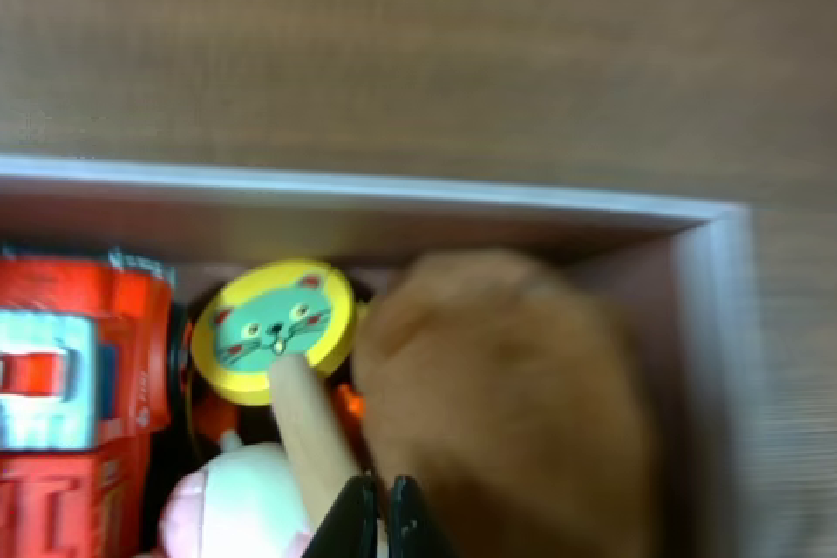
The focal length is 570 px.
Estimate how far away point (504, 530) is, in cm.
11.4
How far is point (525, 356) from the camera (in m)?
0.125
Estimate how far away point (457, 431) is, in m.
0.121
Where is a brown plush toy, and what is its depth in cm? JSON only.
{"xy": [504, 417], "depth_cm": 12.0}
